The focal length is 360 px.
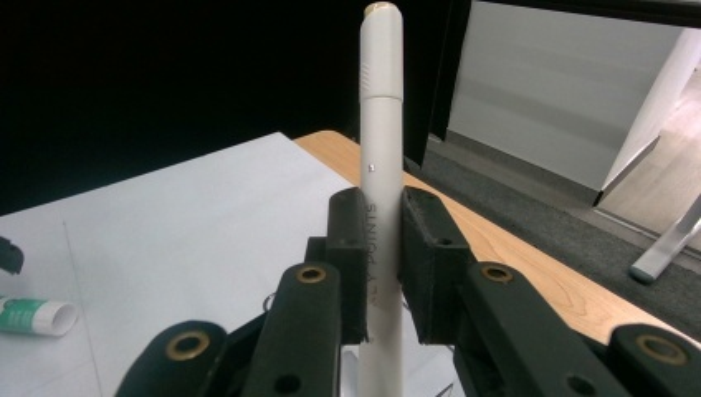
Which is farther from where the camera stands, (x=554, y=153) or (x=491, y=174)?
(x=491, y=174)

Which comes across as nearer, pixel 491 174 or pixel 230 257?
pixel 230 257

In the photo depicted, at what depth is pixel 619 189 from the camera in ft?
5.12

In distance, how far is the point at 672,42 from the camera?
111.0cm

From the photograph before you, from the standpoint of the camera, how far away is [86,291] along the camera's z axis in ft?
1.03

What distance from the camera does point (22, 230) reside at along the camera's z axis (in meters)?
0.38

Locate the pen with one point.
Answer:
[379,124]

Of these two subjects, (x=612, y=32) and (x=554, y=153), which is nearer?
(x=612, y=32)

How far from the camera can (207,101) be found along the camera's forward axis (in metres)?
0.81

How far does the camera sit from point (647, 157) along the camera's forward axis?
1781 mm

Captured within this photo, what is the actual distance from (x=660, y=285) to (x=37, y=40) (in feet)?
5.62

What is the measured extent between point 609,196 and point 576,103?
1.492 ft

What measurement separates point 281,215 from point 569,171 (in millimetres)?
1471

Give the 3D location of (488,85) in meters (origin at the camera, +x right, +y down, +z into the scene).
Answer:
(0.625, -0.507, 1.612)

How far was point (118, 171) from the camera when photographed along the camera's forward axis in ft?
2.41

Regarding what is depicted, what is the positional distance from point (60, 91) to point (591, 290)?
82.7 centimetres

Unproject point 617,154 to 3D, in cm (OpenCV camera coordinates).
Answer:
(100.0, -16.1, 133.2)

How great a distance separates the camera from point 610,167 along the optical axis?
1365 mm

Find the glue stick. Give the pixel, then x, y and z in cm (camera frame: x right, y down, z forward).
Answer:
(32, 316), at (-23.9, 9.0, 26.9)
